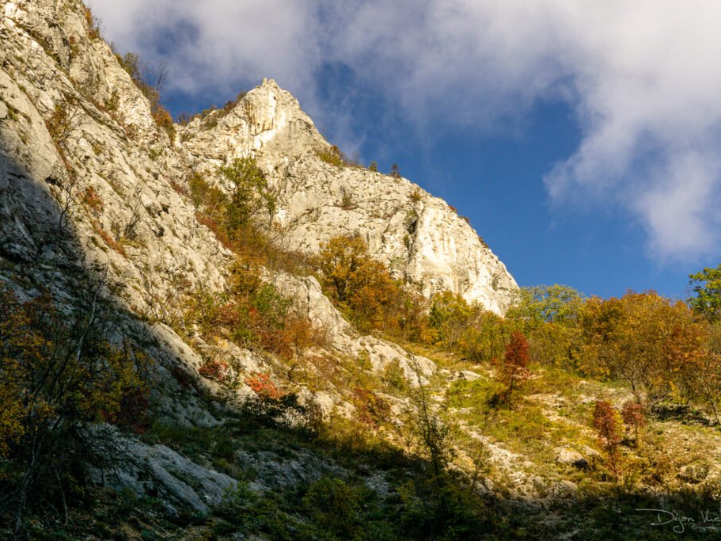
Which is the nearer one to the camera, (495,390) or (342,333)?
(495,390)

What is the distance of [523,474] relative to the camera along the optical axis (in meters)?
17.7

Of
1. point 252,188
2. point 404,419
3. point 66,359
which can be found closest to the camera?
point 66,359

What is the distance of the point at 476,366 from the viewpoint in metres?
35.7

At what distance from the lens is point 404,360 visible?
33.8m

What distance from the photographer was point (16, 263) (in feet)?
48.3

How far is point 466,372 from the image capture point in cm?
3245

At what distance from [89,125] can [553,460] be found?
3468 centimetres

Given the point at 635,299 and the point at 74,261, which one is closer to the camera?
the point at 74,261

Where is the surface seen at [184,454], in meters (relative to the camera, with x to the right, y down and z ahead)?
(-5.30, 5.50, 11.66)

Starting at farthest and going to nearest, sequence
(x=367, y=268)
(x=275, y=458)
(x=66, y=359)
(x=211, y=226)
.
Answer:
(x=367, y=268) → (x=211, y=226) → (x=275, y=458) → (x=66, y=359)

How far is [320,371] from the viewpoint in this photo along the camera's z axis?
1020 inches

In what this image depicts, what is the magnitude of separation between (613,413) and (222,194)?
49.6m

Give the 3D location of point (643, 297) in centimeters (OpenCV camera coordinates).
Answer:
(2734, 259, 3967)

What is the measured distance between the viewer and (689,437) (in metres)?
17.7

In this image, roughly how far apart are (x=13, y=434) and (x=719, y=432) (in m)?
24.3

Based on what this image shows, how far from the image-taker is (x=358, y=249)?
159 ft

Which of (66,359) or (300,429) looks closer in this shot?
(66,359)

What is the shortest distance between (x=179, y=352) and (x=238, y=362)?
373cm

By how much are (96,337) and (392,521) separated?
9599mm

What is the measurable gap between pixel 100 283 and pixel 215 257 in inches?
870

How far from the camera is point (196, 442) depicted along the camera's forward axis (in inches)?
531

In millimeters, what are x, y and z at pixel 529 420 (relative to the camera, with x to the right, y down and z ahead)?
(9605, 8606, 23175)
